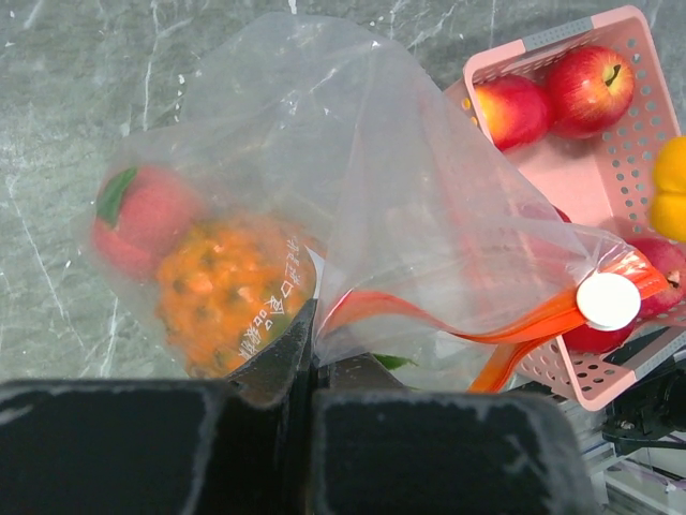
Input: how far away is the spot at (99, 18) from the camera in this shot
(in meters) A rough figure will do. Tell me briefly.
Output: About 0.30 meters from the camera.
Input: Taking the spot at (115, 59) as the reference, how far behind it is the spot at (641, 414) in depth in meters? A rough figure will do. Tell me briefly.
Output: Roughly 0.15 meters farther from the camera.
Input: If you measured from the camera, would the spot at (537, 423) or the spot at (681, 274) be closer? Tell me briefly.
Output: The closer one is the spot at (537, 423).
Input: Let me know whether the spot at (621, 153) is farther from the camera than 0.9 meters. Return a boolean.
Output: False
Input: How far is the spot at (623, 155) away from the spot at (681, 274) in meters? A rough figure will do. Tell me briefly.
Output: About 0.13 meters.
